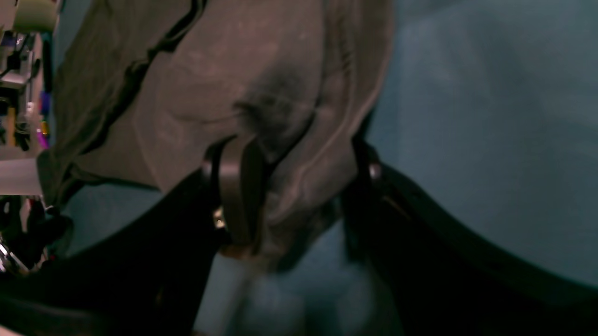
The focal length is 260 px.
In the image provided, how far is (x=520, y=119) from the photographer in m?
0.085

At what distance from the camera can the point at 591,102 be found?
7.5cm

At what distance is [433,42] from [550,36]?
0.034 metres

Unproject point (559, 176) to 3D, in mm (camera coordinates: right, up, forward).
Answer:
(83, -3, 80)

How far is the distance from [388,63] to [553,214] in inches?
3.06

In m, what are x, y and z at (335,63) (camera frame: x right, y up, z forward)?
(0.016, 0.046, 0.113)

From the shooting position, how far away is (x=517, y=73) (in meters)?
0.085

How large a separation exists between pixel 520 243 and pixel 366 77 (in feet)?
0.267

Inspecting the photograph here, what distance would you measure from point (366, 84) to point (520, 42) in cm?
5.1

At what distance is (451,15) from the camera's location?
9.6 centimetres

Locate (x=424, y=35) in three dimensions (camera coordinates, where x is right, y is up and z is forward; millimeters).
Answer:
(50, 53, 101)

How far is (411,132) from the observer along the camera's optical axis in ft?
0.345

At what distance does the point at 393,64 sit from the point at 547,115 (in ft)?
0.182

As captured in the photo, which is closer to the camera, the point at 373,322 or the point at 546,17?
the point at 546,17

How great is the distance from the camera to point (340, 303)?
126mm

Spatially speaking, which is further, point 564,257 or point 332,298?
point 332,298

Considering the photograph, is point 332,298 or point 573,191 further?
point 332,298

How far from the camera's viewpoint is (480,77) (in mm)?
91

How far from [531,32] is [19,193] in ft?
2.470

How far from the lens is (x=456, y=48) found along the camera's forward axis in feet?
0.311

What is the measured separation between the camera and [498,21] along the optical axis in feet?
0.287
